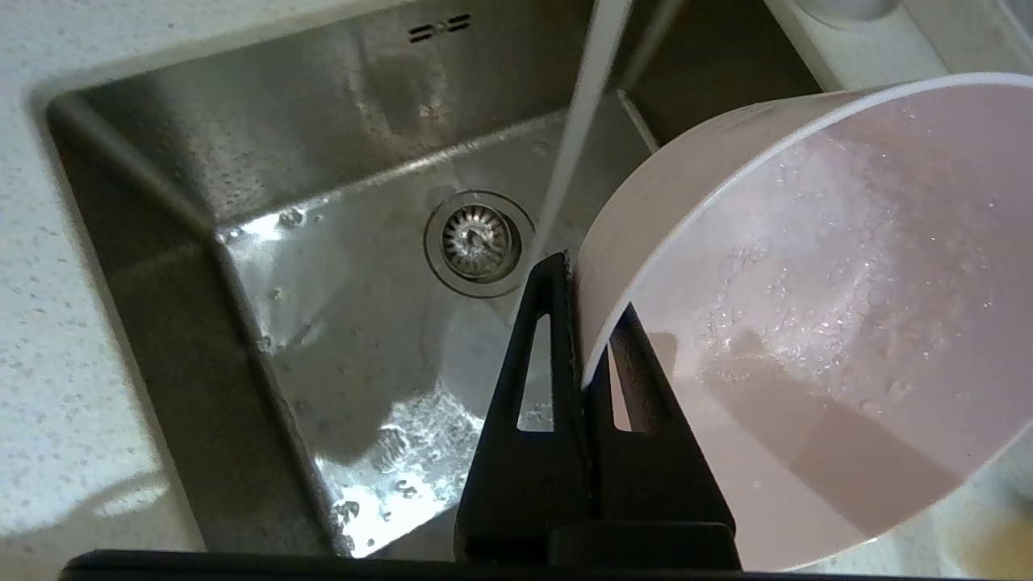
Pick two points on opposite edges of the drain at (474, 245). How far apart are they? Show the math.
Real size ≈ 11.4 cm
Endpoints: (461, 292), (491, 192)
Size in pixels = √((491 - 461)² + (292 - 192)²) = 104 px
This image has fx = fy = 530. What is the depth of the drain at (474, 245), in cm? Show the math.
Depth = focal length × real size / size in pixels = 530 × 11.4 / 104 = 58.1 cm
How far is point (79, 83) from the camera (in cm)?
29.5
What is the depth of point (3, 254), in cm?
26.2
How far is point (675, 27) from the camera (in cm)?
50.6
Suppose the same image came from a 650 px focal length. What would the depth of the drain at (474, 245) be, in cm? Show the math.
Depth = focal length × real size / size in pixels = 650 × 11.4 / 104 = 71.2 cm
